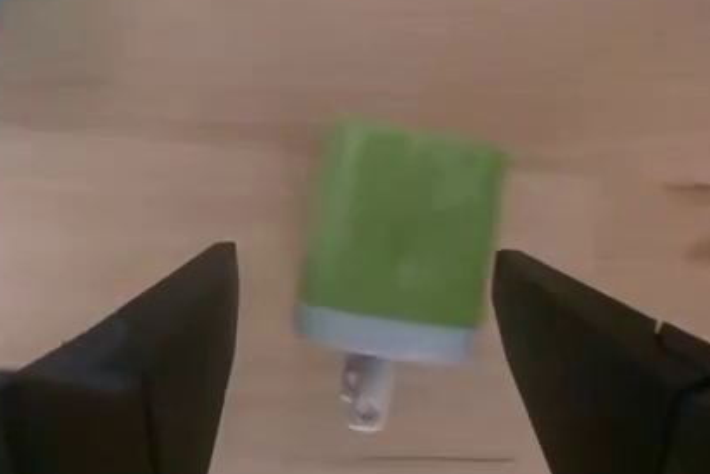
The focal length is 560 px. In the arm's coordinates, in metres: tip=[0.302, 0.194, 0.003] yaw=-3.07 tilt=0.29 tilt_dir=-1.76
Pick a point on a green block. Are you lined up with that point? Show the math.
Green block: at (399, 230)
Where the gripper would land: (387, 270)
Error right in the image ≈ 0.002 m
Error up in the image ≈ 0.009 m
Image right, in the arm's axes = (cos(yaw), sin(yaw)) = (cos(-3.07), sin(-3.07)) = (-0.997, -0.072)
Image up, in the arm's axes = (-sin(yaw), cos(yaw)) = (0.072, -0.997)
Move = error right * image right + error up * image up = 0.002 * (-0.997, -0.072) + 0.009 * (0.072, -0.997) = (-0.001, -0.009) m
Target = tip + move = (0.302, 0.194) + (-0.001, -0.009) = (0.301, 0.185) m
Length of the move = sqrt((-0.001)^2 + (-0.009)^2) = 0.009 m
Lined up (within 0.02 m)? 0.009 < 0.02, so yes
